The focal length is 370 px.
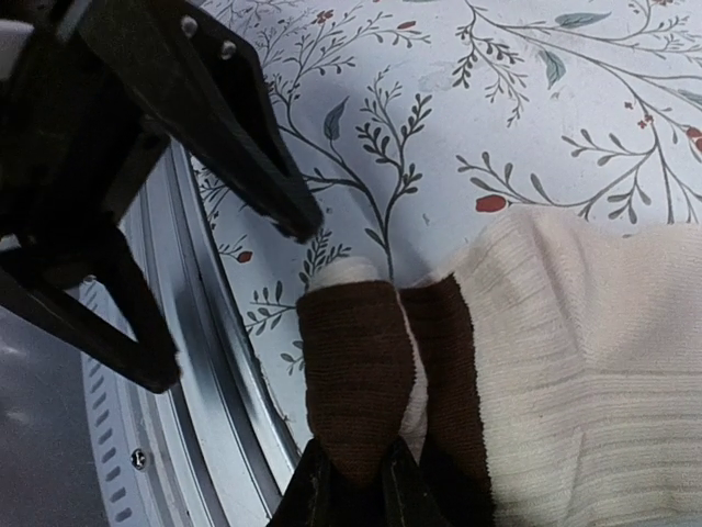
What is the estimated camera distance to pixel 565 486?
68 millimetres

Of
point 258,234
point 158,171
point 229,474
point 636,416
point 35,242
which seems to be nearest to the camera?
point 636,416

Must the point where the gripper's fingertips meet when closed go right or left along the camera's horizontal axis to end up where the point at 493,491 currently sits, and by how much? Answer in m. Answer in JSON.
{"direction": "right", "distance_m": 0.033}

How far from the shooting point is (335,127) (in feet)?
0.56

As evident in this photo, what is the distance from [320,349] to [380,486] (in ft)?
0.12

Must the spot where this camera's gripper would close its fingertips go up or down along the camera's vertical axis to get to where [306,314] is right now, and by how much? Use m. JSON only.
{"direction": "up", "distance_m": 0.038}

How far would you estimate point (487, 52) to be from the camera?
0.488 feet

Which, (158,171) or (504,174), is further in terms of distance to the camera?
(158,171)

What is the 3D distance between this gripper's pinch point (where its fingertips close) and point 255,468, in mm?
49

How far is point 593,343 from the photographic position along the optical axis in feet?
0.26

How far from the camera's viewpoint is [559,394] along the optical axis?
7.6 cm

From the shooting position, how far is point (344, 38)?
20.3 centimetres

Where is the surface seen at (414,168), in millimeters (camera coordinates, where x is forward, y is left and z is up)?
(139, -23, 35)

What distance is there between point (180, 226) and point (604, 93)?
0.712 feet

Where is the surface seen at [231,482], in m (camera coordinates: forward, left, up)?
(0.118, 0.045, -0.082)

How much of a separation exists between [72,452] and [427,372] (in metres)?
0.22

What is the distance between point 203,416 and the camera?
13.5 centimetres

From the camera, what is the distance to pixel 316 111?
0.18 meters

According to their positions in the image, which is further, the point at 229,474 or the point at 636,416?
the point at 229,474

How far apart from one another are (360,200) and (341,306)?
62 mm

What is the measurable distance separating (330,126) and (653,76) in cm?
14.9

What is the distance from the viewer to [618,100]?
111 millimetres

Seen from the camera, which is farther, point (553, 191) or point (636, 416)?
point (553, 191)

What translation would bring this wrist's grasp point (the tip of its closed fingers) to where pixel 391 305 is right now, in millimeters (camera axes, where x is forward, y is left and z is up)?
(0, -8, 41)

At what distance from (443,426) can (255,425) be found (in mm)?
71

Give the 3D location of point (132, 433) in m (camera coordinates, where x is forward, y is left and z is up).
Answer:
(0.147, 0.107, -0.084)

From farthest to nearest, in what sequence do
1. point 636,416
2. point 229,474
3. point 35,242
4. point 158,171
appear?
point 158,171 → point 229,474 → point 35,242 → point 636,416
